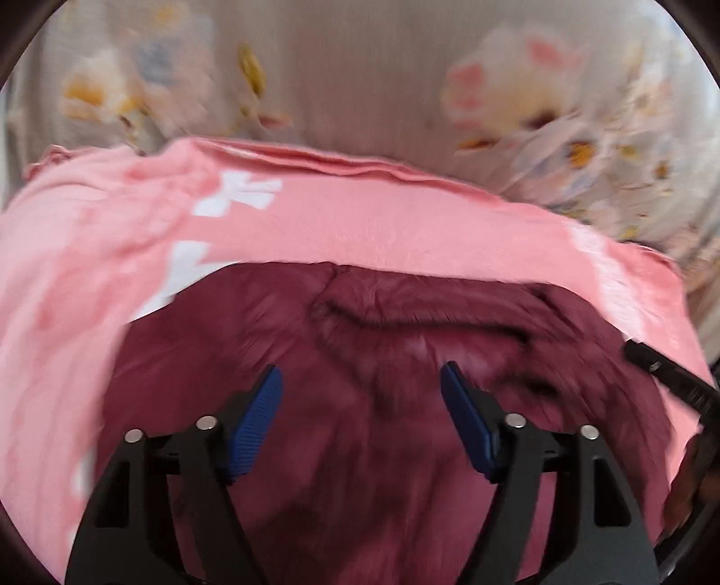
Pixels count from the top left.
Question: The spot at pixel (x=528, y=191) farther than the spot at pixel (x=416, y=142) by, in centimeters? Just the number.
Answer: 6.8

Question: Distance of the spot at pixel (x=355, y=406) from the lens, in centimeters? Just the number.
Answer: 16.4

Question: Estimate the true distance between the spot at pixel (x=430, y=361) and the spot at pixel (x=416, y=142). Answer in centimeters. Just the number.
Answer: 27.2

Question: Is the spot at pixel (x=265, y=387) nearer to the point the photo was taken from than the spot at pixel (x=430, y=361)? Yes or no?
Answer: Yes

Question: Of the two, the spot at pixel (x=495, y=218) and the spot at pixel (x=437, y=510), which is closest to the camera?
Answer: spot at pixel (x=437, y=510)

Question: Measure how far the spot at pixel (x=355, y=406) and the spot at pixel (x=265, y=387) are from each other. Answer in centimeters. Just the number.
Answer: 8.5

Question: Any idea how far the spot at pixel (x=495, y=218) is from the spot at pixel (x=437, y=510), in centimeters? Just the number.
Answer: 34.6

